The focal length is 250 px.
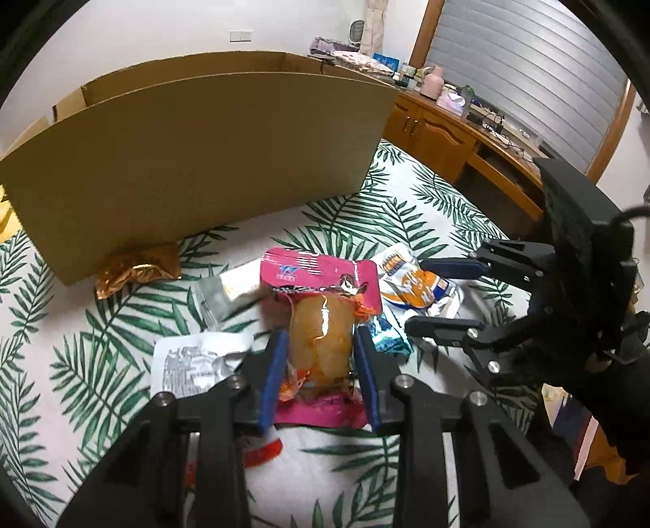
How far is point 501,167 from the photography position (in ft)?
3.204

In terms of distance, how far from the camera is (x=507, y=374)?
103 mm

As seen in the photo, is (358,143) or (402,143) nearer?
(358,143)

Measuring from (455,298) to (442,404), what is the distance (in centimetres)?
13.7

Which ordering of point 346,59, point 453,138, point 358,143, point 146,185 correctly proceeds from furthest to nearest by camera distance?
point 346,59 > point 453,138 > point 358,143 > point 146,185

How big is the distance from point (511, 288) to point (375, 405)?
0.853 feet

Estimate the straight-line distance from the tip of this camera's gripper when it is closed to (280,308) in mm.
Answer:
43

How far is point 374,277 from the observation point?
6.54 inches

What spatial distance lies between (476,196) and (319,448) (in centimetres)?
152.3

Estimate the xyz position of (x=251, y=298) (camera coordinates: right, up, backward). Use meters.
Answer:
(-0.046, -0.018, -0.154)

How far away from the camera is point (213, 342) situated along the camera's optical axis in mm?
127

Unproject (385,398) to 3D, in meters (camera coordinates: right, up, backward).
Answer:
(0.021, -0.043, -0.073)

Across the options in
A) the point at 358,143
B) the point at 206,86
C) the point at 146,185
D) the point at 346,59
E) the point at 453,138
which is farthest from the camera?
the point at 346,59

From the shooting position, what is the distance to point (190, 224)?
0.172 m

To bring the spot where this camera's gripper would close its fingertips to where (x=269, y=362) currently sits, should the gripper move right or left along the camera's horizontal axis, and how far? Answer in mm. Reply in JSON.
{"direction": "left", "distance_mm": 20}

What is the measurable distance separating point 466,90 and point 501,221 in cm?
86.1

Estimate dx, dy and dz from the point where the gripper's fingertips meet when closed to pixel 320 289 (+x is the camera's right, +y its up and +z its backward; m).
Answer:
(-0.001, 0.023, -0.017)

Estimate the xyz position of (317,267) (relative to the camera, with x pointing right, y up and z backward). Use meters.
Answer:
(-0.004, 0.002, -0.161)

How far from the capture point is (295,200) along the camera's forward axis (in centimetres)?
22.1

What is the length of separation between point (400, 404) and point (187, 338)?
12.2cm

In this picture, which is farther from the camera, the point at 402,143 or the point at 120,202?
the point at 402,143

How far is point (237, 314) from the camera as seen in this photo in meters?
0.153

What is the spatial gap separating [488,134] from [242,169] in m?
1.528

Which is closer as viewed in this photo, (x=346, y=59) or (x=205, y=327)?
(x=205, y=327)

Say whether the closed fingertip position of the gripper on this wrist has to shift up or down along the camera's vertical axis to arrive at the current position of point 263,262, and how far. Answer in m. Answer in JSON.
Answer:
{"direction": "up", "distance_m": 0.039}

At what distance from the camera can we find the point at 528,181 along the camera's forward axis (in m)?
0.910

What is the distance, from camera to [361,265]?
17.0 centimetres
